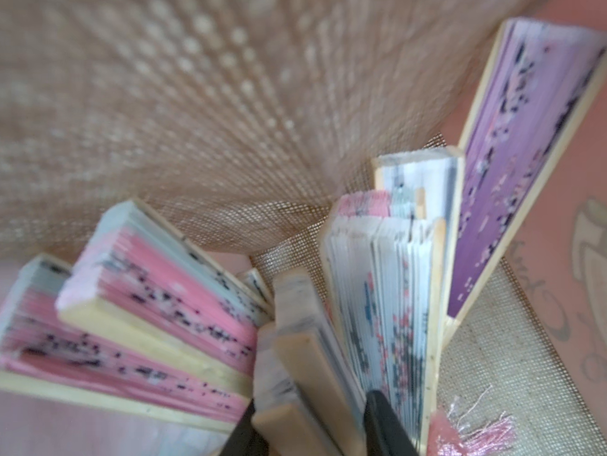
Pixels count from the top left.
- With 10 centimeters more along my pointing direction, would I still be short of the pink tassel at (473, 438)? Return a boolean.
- false
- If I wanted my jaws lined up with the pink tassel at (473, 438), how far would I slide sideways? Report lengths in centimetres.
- right by 9.9 centimeters
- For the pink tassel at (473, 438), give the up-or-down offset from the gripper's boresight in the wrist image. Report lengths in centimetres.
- down by 10.1 centimeters
